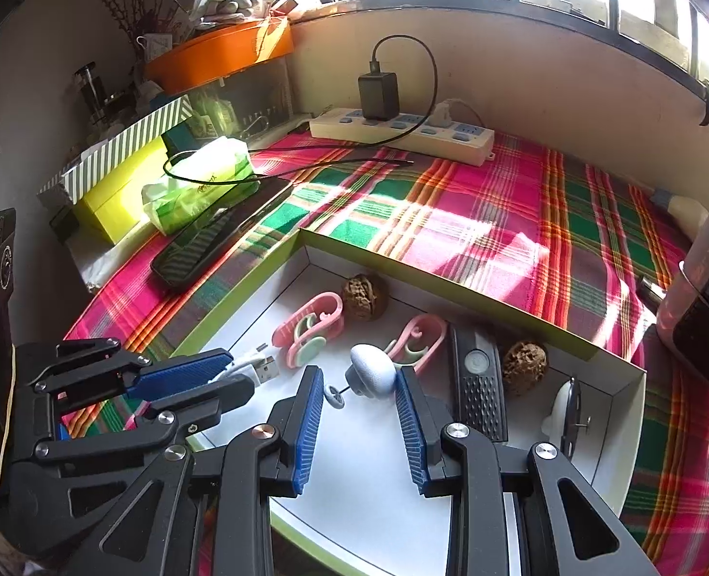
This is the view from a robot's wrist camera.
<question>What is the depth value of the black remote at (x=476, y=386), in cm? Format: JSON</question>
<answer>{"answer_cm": 12.8}</answer>
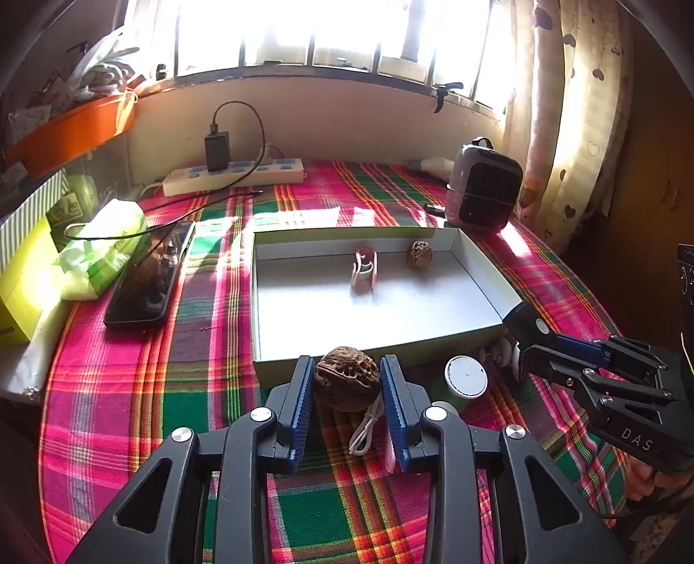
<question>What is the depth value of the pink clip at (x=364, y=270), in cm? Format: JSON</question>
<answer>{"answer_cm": 26.0}</answer>
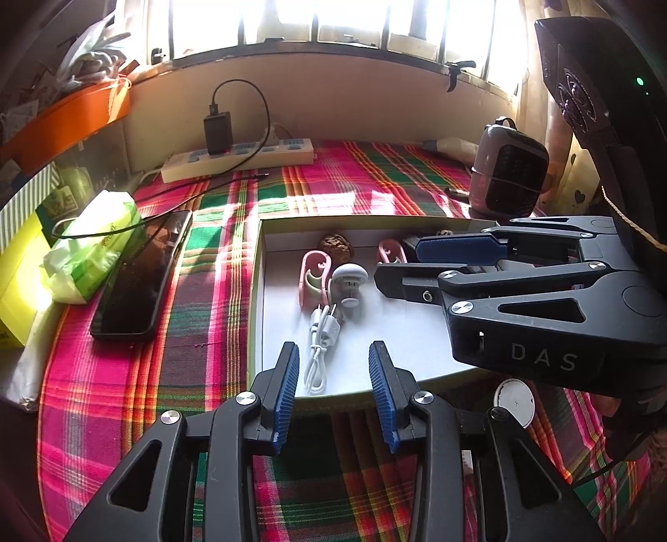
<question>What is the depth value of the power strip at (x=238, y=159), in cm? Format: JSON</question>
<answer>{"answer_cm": 34.3}</answer>
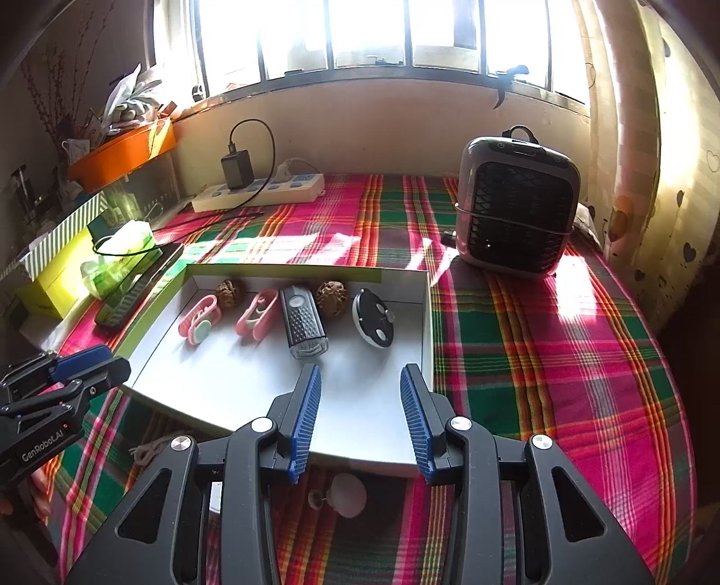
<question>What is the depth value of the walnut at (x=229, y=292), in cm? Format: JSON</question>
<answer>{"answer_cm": 23.0}</answer>
